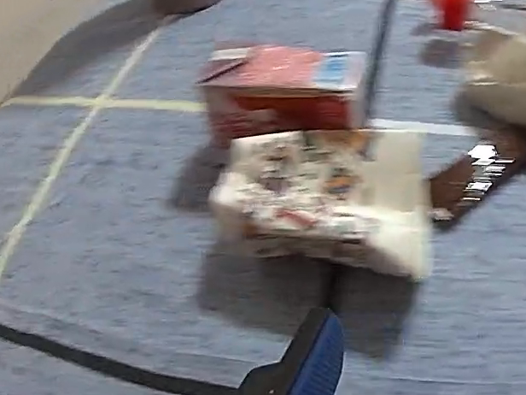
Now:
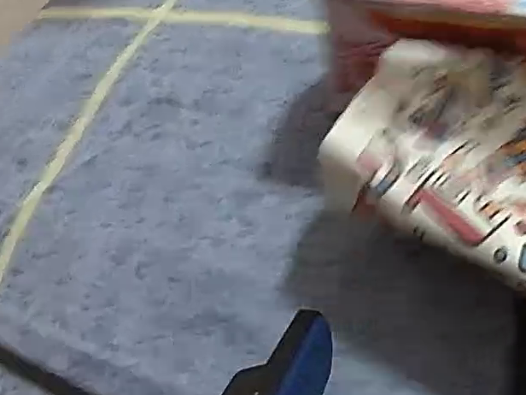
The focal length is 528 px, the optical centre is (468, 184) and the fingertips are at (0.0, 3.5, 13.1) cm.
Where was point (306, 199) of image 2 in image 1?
[201, 219]
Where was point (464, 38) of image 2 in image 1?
[283, 108]
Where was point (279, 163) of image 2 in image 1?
[183, 198]
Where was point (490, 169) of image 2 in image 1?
[320, 201]
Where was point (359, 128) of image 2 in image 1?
[231, 187]
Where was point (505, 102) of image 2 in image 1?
[319, 157]
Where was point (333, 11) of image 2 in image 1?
[208, 96]
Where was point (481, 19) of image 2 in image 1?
[297, 92]
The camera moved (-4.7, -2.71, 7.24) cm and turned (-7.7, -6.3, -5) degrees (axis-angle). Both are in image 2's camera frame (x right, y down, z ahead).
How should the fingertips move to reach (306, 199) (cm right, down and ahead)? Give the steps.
Same point in image 1: (201, 219)
Lens distortion: noticeable, but triangulation still works here
Corrected for the turn = (201, 219) rotated by (7.7, 6.3, 5) degrees = (271, 128)
Disparity in y = 128 - 199 = -71 px
Pixels from centre = 128 - 184 = -56 px
Depth = (focal length * move down - pixels from centre * move ahead) / disparity = (528 * (-2.71) - (-56) * 7.24) / (-71) = (-1430.88 - (-405.44)) / (-71) = -1025.44 / (-71) = 14.4 cm
Right of the camera ~ -4.6 cm
Down from the camera ~ 0.4 cm
From the fingertips = (right, down, depth) - fingertips = (-4.6, 0.4, 14.4) - (0.0, 3.5, 13.1) = (-4.6, -3.1, 1.3) cm
Between the fingers? no
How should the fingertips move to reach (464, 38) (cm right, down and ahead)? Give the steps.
Same point in image 1: (283, 108)
Lens distortion: too large to triangulate
Depth ~ 13.5 cm
Right of the camera = (x - centre x) * depth / focal length = (464 - 468) * 13.5 / 528 = -0.1 cm
Down from the camera = (y - centre y) * depth / focal length = (38 - 184) * 13.5 / 528 = -3.7 cm
From the fingertips = (right, down, depth) - fingertips = (-0.1, -3.7, 13.5) - (0.0, 3.5, 13.1) = (-0.1, -7.2, 0.4) cm
Between the fingers? no
